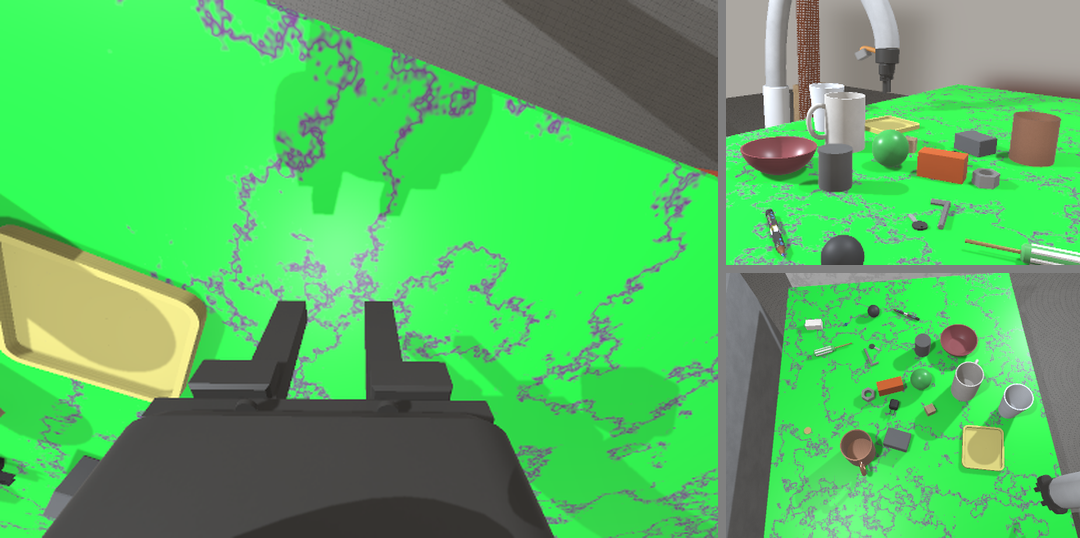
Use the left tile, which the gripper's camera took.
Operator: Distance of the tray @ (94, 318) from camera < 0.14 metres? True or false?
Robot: false
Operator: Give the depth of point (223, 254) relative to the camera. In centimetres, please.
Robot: around 16.8 centimetres
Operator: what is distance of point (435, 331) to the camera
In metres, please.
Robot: around 0.193 metres
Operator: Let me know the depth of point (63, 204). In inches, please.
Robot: around 6.1 inches
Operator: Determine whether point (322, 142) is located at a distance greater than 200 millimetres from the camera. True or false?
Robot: false
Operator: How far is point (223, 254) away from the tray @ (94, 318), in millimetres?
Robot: around 115 millimetres
